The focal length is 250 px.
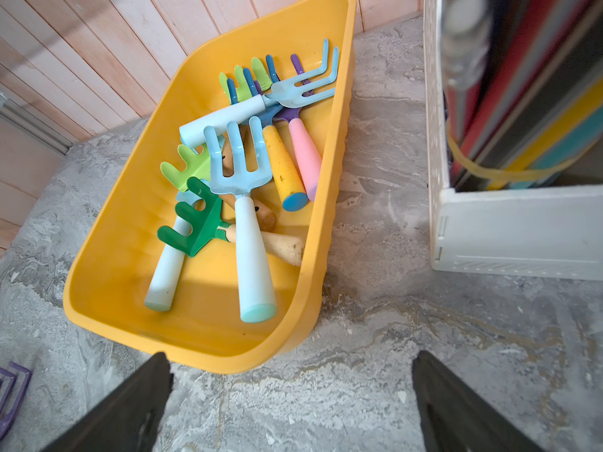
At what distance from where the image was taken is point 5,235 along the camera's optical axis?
1.775 feet

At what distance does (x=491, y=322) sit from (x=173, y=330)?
0.253 m

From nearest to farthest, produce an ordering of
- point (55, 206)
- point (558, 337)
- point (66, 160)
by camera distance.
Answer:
point (558, 337) < point (55, 206) < point (66, 160)

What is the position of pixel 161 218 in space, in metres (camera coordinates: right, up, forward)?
(-0.171, 0.009, 0.302)

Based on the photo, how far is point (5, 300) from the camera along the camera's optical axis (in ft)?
1.323

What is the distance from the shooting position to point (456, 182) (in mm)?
121

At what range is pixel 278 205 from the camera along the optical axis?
0.263 metres

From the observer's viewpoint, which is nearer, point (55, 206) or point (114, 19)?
point (114, 19)

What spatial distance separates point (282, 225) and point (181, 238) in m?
0.110

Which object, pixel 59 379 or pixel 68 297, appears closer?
pixel 68 297

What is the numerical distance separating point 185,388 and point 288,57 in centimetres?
36.3

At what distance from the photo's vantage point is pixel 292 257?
0.657 ft

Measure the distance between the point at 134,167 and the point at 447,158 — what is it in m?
0.305

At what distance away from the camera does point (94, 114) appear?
545 millimetres

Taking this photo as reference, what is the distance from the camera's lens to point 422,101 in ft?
0.830

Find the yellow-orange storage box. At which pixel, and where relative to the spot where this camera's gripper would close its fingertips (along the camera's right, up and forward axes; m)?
(110, 219), offset (-0.198, 0.056, 0.163)

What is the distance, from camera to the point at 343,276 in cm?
20.9

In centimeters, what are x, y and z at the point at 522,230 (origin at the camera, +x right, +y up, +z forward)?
(10.4, -0.2, 12.3)
